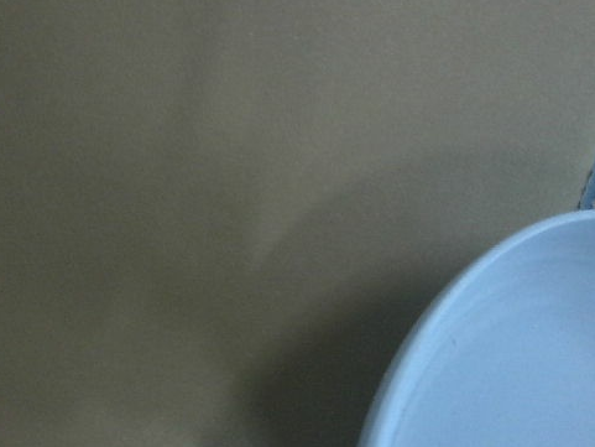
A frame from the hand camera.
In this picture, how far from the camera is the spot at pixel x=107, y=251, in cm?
around 16.5 cm

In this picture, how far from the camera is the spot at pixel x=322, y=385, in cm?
around 19.1 cm

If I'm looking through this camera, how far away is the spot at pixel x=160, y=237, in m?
around 0.170 m

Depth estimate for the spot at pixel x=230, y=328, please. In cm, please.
around 17.9 cm

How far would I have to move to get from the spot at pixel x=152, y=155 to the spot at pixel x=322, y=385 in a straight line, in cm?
around 9.2 cm

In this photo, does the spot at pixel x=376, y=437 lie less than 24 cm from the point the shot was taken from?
yes

